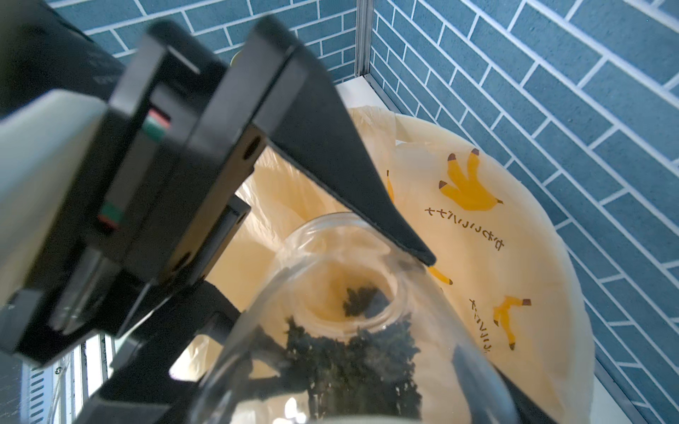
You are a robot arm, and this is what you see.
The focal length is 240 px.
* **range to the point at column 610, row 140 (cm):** 29.1
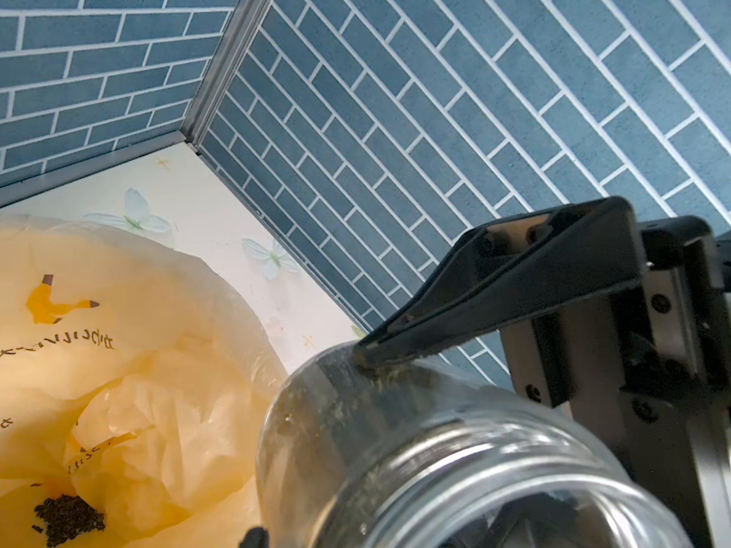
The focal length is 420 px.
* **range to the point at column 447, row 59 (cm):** 63.7
